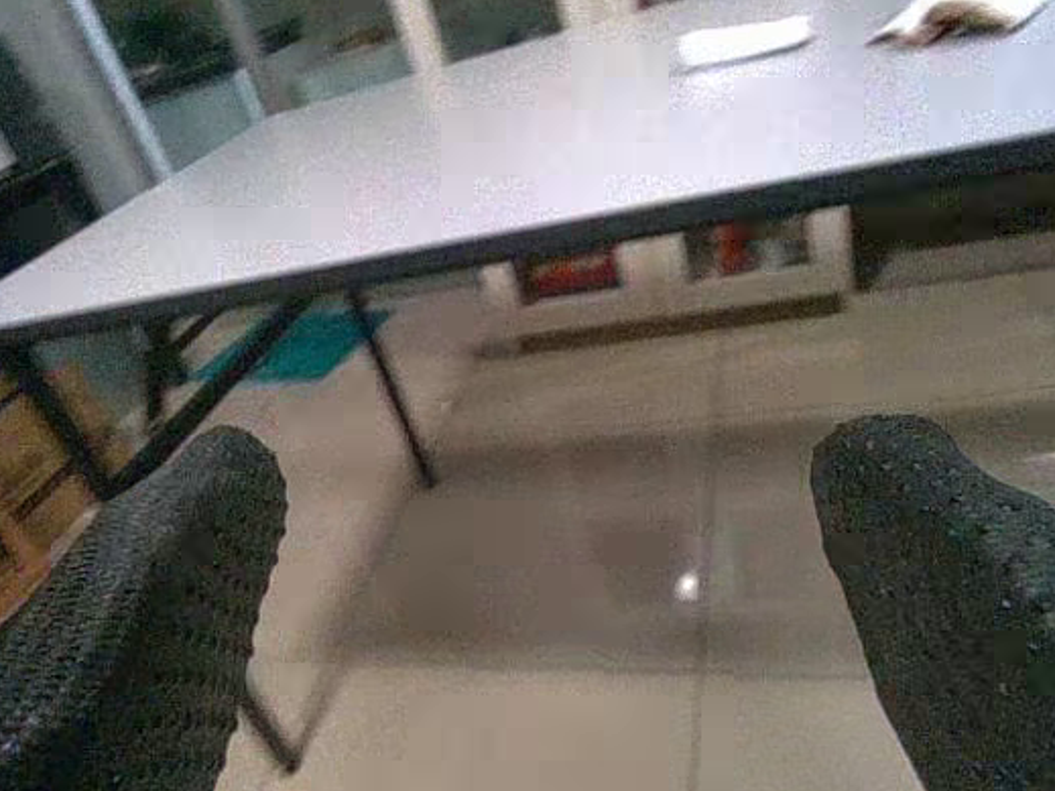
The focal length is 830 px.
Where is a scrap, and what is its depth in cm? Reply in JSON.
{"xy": [742, 43], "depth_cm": 66.3}
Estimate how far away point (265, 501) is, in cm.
9.9
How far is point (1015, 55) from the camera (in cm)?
47.9
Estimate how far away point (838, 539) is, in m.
0.10
